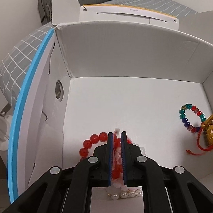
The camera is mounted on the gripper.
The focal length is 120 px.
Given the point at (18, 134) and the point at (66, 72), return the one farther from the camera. point at (66, 72)
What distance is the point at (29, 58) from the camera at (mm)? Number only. 278
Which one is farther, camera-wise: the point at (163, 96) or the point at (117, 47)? point at (163, 96)
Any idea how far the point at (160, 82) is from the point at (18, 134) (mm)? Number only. 259
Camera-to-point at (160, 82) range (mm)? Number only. 240
